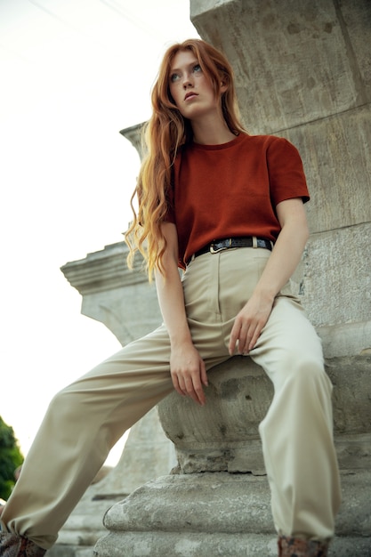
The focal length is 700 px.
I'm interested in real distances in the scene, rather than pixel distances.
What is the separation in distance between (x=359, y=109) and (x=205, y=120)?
0.61m

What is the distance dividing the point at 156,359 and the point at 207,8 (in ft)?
4.27

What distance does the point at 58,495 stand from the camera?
1.90 m

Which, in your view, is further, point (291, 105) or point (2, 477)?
point (2, 477)

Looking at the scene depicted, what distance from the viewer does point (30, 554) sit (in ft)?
6.11

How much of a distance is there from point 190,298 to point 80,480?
63cm

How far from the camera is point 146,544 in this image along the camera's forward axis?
2027 mm

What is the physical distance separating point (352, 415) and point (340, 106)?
3.97ft

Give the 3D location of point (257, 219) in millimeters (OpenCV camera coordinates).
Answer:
(222, -182, 2148)

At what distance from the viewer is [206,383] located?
2.05m

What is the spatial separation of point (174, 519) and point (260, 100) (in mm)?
1570

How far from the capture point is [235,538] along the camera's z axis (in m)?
1.87

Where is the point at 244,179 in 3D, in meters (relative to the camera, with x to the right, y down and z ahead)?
(0.18, -0.31, 2.18)

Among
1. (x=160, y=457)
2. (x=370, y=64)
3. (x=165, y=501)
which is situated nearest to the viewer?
(x=165, y=501)

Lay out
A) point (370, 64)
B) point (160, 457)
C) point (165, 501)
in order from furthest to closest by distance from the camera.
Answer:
1. point (160, 457)
2. point (370, 64)
3. point (165, 501)

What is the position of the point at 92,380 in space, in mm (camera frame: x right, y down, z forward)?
(-270, 294, 2018)

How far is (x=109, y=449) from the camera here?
6.76 ft

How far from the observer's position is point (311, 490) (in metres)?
1.47

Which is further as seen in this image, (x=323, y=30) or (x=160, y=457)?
(x=160, y=457)

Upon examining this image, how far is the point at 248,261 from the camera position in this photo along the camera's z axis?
2.07 meters

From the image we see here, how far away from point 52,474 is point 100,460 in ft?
0.51

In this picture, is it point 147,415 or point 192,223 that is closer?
point 192,223

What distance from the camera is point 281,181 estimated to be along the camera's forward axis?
7.18ft
